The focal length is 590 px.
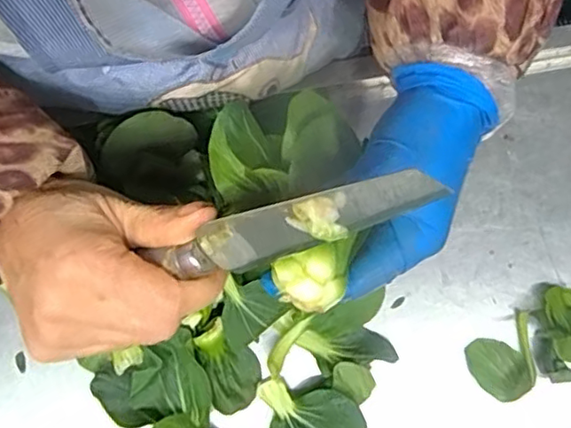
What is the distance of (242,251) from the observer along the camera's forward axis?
0.838ft

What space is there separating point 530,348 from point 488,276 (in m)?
0.06

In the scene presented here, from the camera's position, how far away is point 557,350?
404 millimetres

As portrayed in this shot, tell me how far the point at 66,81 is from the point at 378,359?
276 millimetres

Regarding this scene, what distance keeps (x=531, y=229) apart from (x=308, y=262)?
0.26 metres

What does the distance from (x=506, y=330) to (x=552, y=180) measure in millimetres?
120

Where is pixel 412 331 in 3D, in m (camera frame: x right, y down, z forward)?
(0.095, 0.085, 0.434)

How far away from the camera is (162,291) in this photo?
257mm

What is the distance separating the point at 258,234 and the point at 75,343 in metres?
0.10

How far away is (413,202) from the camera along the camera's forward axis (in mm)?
209

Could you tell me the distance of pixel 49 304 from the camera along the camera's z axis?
10.30 inches

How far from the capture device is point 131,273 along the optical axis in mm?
256

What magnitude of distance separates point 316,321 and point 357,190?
0.24 metres

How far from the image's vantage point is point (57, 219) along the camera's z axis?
10.60 inches

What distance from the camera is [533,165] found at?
44.5cm

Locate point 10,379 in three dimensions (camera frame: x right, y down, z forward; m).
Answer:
(-0.188, 0.113, 0.447)

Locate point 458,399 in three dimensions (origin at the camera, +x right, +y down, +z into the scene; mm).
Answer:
(127, 133, 430)

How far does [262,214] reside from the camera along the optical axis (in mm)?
238
